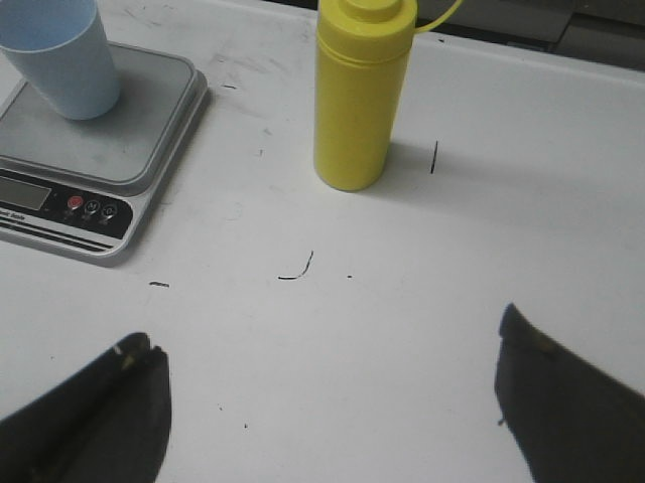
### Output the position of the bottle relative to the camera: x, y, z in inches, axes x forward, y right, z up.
(11.4, 1.0, 4.4)

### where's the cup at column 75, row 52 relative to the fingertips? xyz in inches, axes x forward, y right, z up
(9.4, -6.9, 6.2)

